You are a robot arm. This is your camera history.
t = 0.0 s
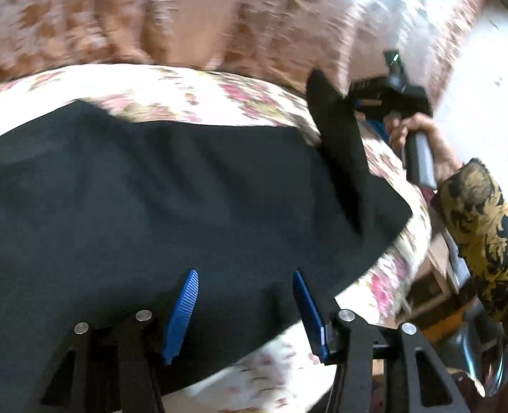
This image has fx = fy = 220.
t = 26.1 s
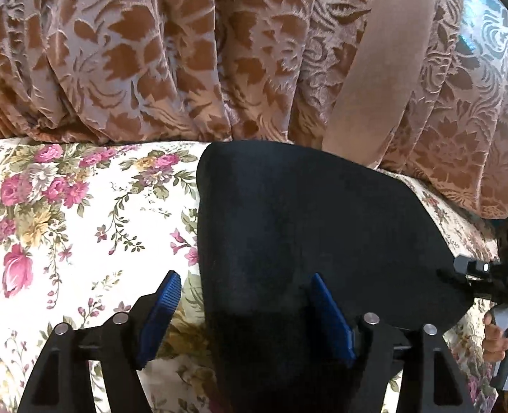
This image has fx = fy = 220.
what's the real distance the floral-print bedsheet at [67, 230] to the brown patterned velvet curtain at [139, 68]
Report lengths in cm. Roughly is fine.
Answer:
20 centimetres.
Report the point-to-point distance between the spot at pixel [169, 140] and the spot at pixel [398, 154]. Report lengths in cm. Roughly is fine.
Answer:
46 centimetres.
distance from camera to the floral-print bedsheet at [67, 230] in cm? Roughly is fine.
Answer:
16 centimetres.
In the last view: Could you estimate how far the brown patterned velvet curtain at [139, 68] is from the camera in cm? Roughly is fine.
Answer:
21 centimetres.
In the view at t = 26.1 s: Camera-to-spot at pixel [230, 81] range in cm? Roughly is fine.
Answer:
27 centimetres.
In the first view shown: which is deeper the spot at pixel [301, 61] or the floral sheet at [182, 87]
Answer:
The spot at pixel [301, 61].
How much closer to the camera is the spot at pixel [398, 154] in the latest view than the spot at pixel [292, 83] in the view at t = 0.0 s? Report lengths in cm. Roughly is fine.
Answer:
16 centimetres.
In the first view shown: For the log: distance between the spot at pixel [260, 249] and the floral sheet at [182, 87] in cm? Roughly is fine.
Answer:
31 centimetres.
